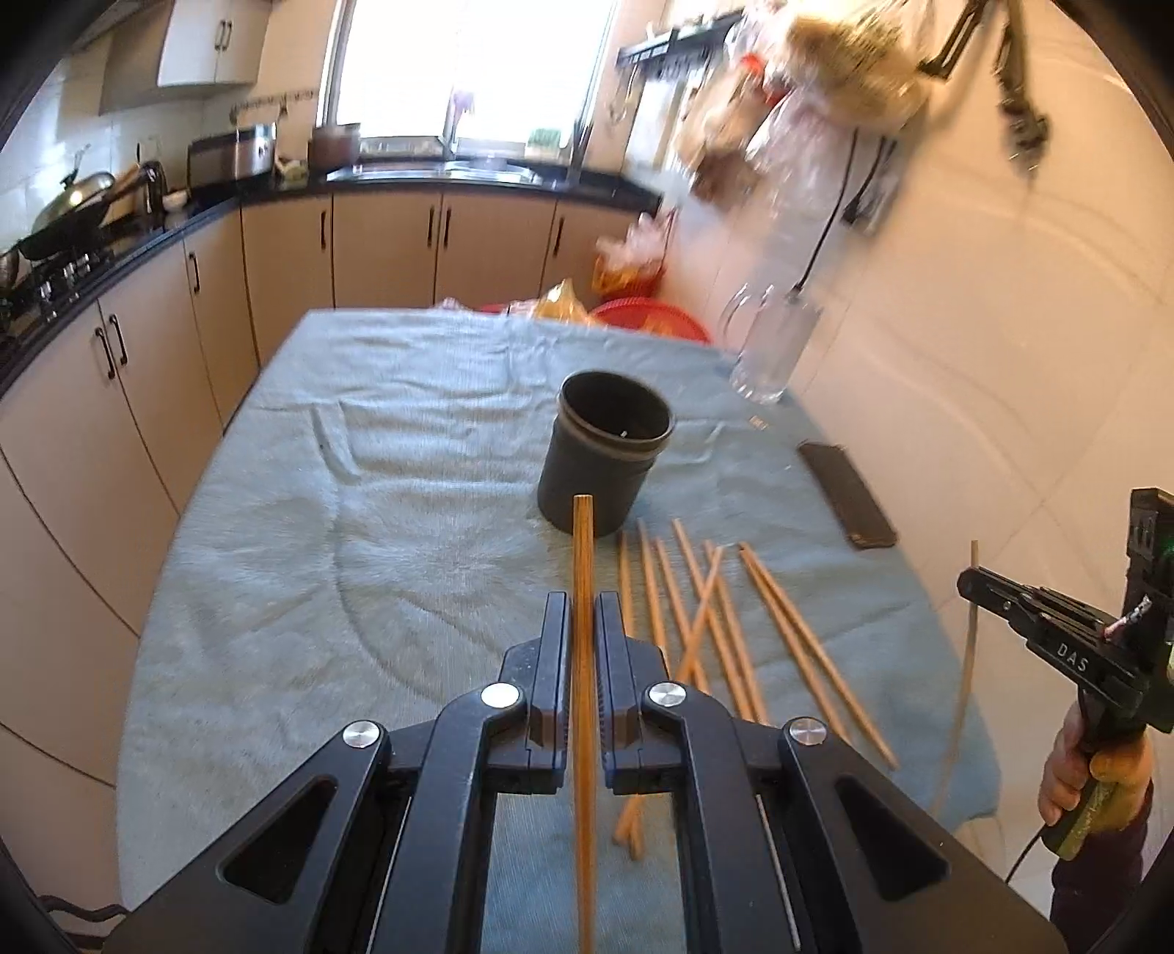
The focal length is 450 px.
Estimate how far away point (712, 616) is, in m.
0.311
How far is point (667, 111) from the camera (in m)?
1.127
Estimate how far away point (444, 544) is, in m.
0.310
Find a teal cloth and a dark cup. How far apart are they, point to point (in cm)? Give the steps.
Teal cloth: at (294, 551), depth ≈ 27.0 cm
Dark cup: at (606, 448), depth ≈ 28.2 cm
Difference across the image ≈ 22.9 cm
Depth difference = 28.2 − 27.0 = 1.2 cm
Total distance = √(difference across the image² + depth difference²) = √(22.9² + 1.2²) = 22.9 cm
